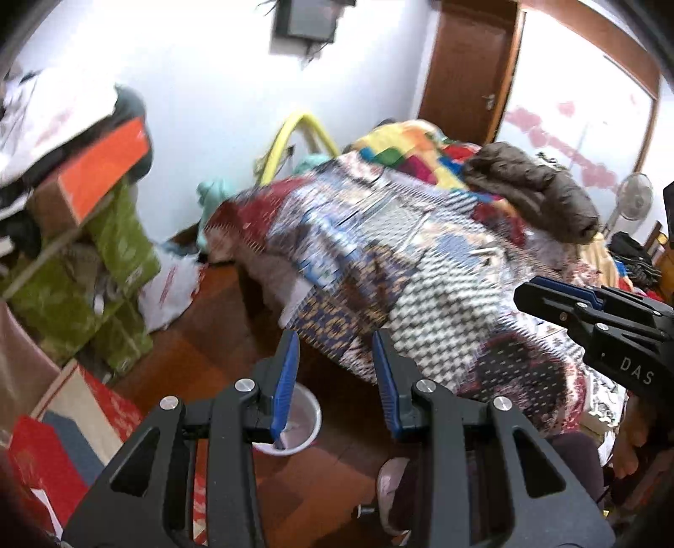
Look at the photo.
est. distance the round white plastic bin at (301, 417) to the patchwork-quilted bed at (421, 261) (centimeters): 51
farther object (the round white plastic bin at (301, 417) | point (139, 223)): round white plastic bin at (301, 417)
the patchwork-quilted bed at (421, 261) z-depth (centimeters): 50
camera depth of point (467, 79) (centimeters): 198
